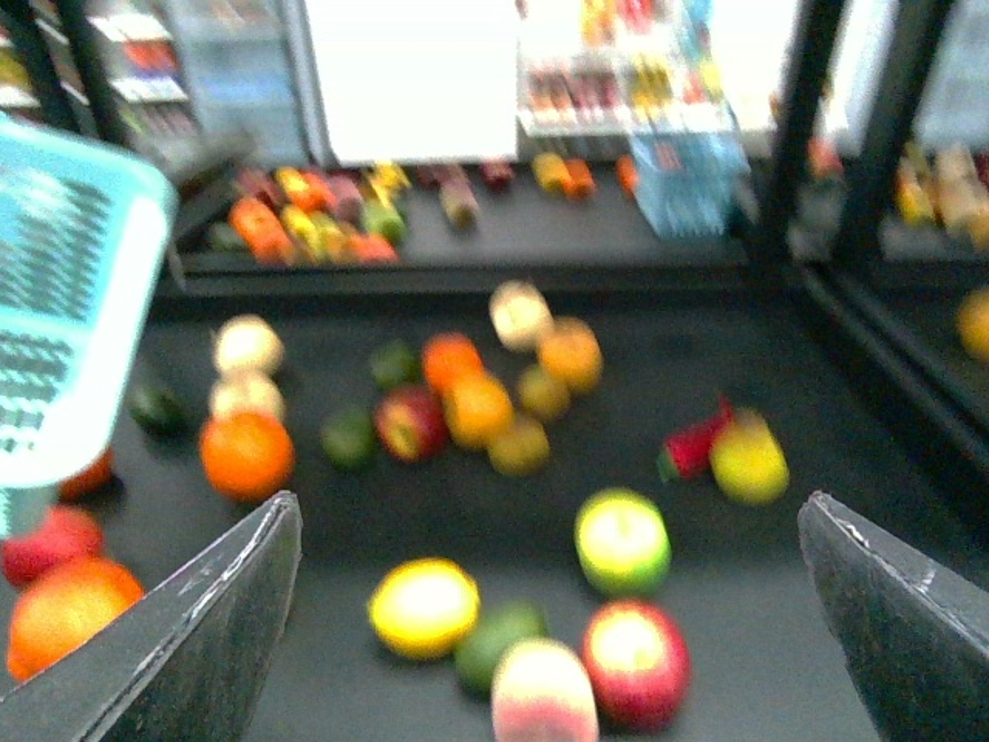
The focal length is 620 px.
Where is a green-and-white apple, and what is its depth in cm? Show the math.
Location: (620, 532)
Opposite edges: (577, 541), (668, 541)
Size in the image = 668 − 577 = 91 px
Actual size ≈ 8.1 cm
Distance = focal length × actual size / size in the image = 620 × 8.1 / 91 = 55.2 cm
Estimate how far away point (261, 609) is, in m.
0.09
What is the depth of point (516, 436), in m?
0.70
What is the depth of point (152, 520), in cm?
66.1
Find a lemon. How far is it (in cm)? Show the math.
Location: (424, 606)
Opposite edges: (388, 646), (460, 569)
Size in the image = √((460 − 388)² + (646 − 569)²) = 105 px
Actual size ≈ 8.5 cm
Distance = focal length × actual size / size in the image = 620 × 8.5 / 105 = 50.2 cm
